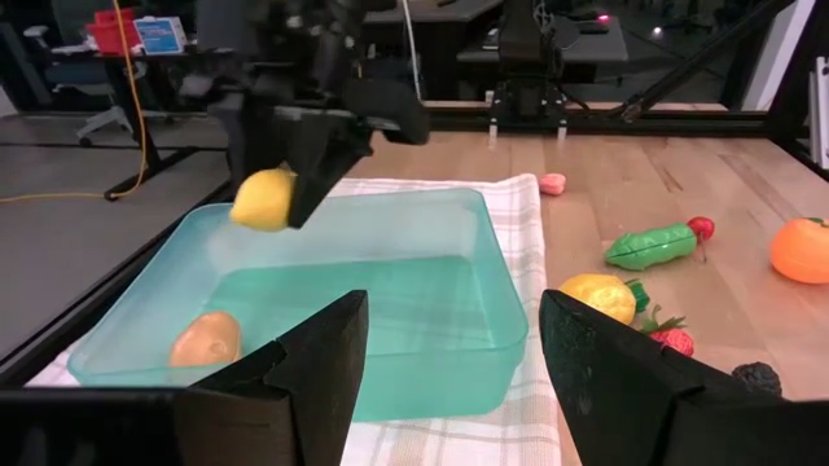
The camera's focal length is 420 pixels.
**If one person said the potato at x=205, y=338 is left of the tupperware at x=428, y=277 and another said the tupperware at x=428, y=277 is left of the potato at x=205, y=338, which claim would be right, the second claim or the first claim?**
the first claim

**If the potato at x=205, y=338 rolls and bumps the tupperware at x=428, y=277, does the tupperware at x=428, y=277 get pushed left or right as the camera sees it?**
right

